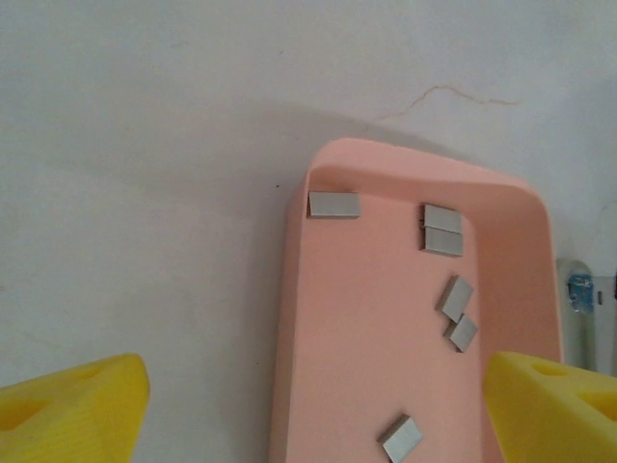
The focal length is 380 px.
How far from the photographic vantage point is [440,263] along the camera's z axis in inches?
8.26

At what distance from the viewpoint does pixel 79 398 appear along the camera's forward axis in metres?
0.069

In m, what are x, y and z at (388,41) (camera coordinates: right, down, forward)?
(0.048, -0.114, 0.228)

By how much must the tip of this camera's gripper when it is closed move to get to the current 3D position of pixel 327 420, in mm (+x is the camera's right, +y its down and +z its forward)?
(7, 51, 77)

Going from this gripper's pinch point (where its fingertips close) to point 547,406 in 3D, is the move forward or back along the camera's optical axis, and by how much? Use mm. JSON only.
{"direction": "back", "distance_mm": 24}

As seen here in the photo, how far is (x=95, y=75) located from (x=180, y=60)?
0.038m

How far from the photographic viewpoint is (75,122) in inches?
6.20

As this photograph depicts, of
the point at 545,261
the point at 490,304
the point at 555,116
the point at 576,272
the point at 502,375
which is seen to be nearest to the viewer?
the point at 502,375

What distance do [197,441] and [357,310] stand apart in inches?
3.53

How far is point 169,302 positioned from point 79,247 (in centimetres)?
4.1

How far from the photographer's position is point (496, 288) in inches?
8.09

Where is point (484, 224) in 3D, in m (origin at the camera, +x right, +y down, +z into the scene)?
(0.100, -0.004, 0.216)

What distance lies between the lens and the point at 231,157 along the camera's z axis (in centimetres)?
17.9

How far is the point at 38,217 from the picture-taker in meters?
0.146

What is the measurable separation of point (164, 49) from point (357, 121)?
0.338 ft

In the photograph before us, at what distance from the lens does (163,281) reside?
159mm

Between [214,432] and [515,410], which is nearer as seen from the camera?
[515,410]

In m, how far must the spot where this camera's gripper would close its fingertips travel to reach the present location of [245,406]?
0.083

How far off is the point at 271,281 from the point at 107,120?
0.100 m

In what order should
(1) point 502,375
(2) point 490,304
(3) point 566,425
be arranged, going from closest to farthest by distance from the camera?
(3) point 566,425, (1) point 502,375, (2) point 490,304

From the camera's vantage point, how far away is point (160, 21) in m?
0.179

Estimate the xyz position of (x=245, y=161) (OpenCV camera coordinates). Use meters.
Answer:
(-0.030, -0.033, 0.181)

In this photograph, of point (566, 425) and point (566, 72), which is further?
point (566, 72)

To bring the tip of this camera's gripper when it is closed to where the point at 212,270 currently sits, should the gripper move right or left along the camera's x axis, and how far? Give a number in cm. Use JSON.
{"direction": "left", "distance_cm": 4.4}

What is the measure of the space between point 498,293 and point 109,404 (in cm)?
19.1

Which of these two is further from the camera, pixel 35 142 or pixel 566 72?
pixel 566 72

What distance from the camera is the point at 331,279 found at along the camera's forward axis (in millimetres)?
184
